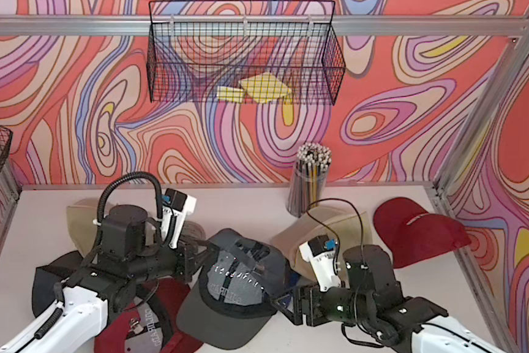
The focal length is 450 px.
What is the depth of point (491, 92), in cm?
102.7
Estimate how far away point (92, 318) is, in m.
0.57
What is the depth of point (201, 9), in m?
0.92
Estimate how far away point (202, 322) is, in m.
0.89
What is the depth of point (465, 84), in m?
1.04
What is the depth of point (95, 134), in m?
1.15
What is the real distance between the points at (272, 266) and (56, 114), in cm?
65.9
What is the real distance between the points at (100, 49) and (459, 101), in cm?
84.5
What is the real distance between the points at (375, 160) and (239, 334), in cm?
63.9
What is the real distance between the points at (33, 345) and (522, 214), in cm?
99.1
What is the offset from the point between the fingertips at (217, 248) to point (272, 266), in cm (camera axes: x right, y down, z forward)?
10.2, 3.4, 2.2
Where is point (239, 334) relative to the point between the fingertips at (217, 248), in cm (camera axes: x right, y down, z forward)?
4.6, 18.1, 11.3
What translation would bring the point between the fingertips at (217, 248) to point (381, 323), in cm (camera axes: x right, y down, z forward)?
22.6, 9.8, -17.5
